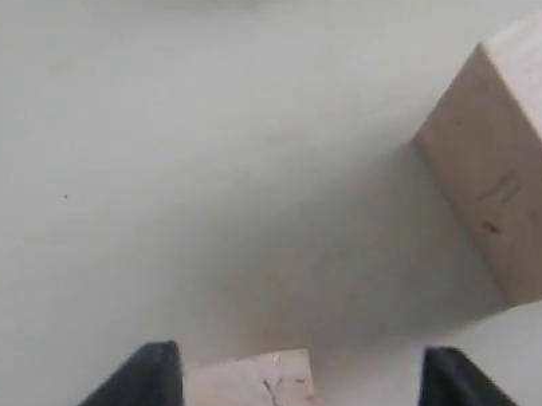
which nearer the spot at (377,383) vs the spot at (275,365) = spot at (275,365)
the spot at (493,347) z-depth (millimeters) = 249
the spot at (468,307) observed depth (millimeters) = 252
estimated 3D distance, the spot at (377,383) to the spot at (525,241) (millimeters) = 75
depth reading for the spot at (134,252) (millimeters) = 252
